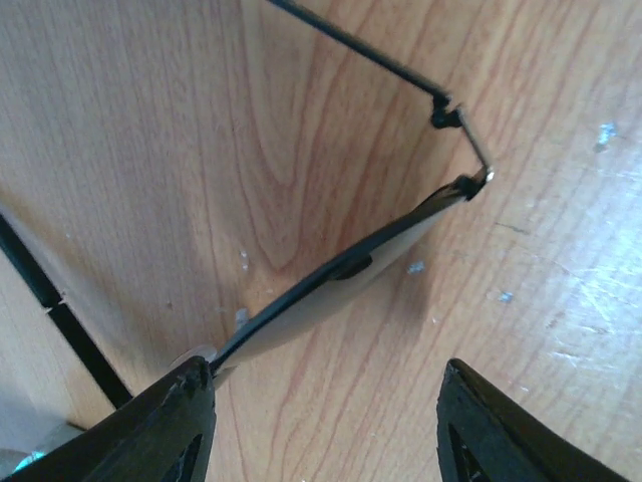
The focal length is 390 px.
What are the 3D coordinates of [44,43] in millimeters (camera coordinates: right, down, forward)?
(-68, -48, 96)

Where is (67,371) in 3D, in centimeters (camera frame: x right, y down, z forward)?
(-11.4, 5.9, 17.4)

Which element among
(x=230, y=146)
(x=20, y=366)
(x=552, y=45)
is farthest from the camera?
(x=20, y=366)

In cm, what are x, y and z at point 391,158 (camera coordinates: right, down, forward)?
(1.6, -1.8, 8.7)

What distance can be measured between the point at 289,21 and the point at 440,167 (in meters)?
0.04

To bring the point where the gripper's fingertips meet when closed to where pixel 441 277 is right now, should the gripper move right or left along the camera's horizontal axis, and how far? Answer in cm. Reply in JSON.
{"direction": "right", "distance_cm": 2.9}

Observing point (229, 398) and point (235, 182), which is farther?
point (229, 398)

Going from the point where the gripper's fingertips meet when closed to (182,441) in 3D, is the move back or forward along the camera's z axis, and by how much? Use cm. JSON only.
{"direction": "back", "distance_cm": 1.8}

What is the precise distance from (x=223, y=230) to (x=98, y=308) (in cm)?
7.1

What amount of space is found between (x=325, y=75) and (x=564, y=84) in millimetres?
46

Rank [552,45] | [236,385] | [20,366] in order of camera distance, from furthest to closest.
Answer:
[20,366]
[236,385]
[552,45]

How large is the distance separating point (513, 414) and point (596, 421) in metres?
0.07

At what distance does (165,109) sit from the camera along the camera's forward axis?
0.10 metres

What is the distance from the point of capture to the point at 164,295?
0.429 ft

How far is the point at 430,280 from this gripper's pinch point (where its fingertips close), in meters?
0.04

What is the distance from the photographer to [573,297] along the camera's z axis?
0.09 metres

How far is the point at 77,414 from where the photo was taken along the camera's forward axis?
0.19 meters

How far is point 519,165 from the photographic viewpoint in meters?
0.08

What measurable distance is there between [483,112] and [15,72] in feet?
0.39

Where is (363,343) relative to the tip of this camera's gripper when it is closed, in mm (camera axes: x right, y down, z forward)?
(11, -1, 22)

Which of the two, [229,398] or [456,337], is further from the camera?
[229,398]

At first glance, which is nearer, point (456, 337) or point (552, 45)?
point (552, 45)

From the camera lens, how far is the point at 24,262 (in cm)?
14.1

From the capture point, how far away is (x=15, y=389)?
0.20 m

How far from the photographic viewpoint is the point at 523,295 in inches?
3.76

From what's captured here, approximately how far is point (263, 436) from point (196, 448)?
0.267ft

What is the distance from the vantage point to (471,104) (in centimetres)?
7.7
